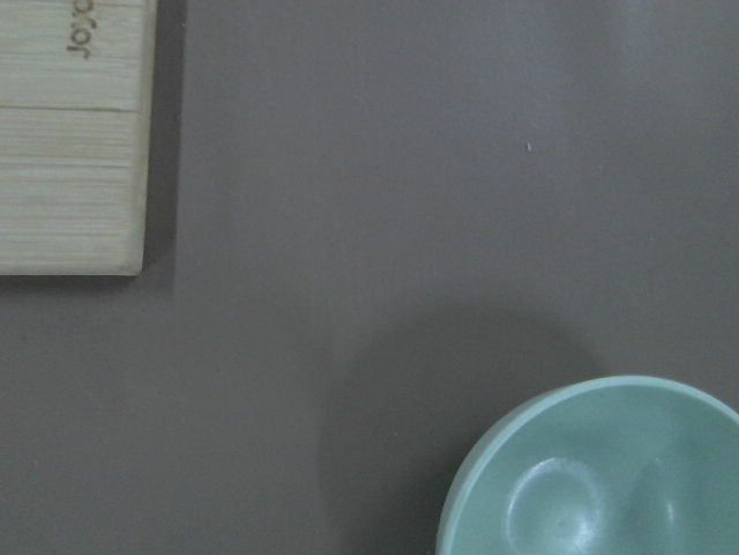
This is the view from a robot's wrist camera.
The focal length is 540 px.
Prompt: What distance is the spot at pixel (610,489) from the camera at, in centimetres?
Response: 22.3

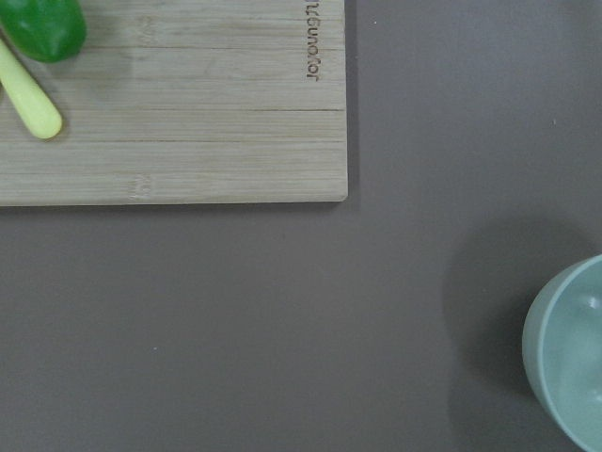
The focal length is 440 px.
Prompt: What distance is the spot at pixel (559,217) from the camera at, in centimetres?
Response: 33.9

